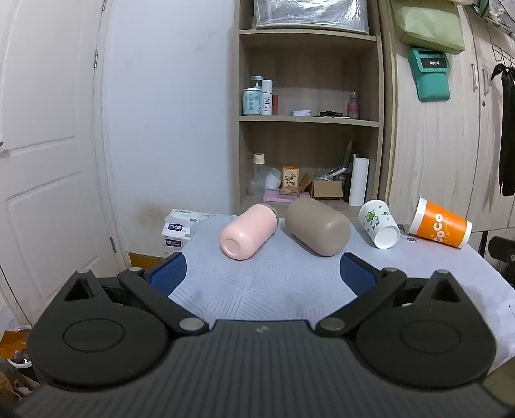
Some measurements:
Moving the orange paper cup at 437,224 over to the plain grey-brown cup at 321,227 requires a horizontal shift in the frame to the left.
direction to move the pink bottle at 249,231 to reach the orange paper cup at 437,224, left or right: right
